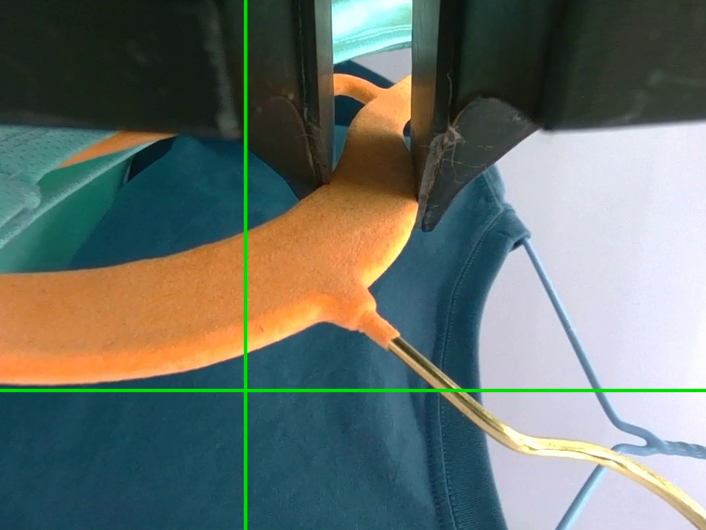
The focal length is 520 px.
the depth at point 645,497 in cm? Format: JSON {"result_cm": 70.1}
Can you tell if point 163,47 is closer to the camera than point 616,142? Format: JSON {"result": true}
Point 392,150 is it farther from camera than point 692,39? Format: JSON {"result": true}
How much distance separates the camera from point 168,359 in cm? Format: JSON {"result_cm": 9.3}
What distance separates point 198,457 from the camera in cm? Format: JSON {"result_cm": 25.2}
